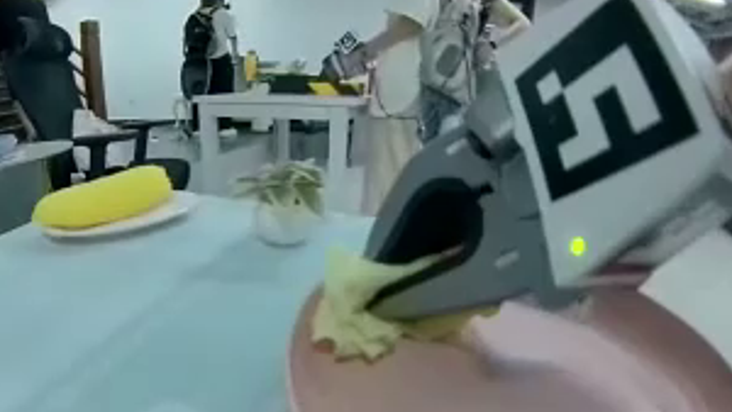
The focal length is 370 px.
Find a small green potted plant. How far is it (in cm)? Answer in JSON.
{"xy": [286, 193], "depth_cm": 30.8}
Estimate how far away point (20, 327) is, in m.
0.218
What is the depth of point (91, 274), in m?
0.288
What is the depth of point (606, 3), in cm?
8.5
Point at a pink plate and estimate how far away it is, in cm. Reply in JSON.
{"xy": [611, 396], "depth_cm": 16.9}
